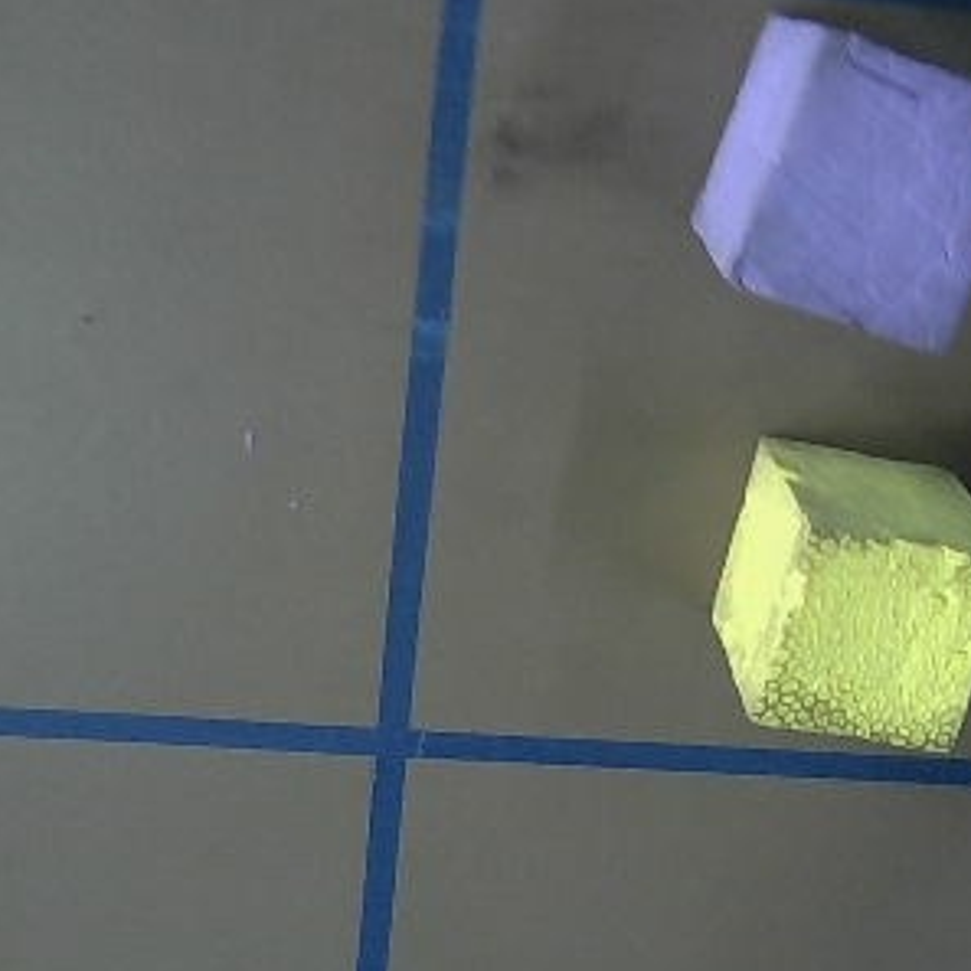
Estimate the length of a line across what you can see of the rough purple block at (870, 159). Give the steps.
Real size ~ 6.2 cm
Opposite edges: (812, 312), (909, 59)
Size in the image = sqrt((909 - 812)**2 + (312 - 59)**2) = 271 px
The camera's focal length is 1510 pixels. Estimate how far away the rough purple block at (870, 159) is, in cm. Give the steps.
Depth = focal length * real size / size in the image = 1510 * 6.2 / 271 = 34.5 cm
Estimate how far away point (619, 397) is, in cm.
43.5
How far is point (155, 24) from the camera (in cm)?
38.5
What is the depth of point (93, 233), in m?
0.405
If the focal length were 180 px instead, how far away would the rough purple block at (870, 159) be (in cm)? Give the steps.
Depth = focal length * real size / size in the image = 180 * 6.2 / 271 = 4.1 cm
